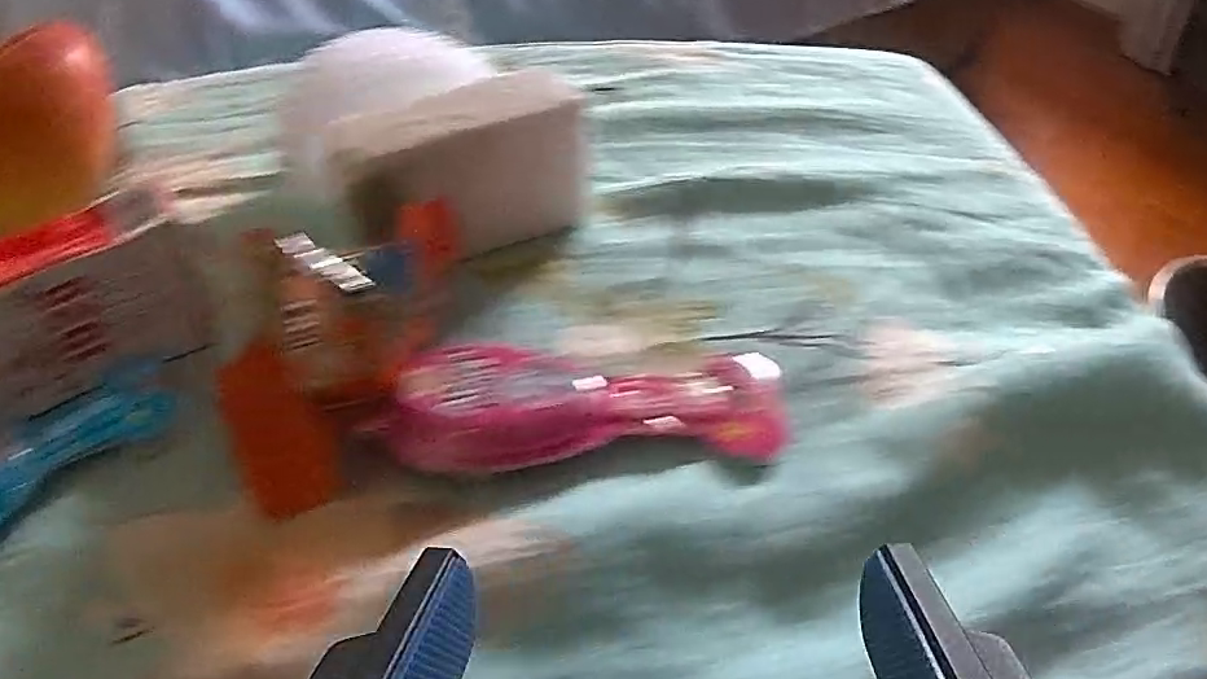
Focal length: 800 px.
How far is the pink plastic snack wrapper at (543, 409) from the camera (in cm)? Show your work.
Real span ≈ 10.6 cm
Endpoints: (386, 409), (785, 409)
Span in the image = 785 - 386 = 399 px
Depth = focal length × real span / span in the image = 800 × 10.6 / 399 = 21.3 cm
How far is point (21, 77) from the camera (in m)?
0.22
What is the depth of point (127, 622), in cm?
15.3
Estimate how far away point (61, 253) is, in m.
0.18
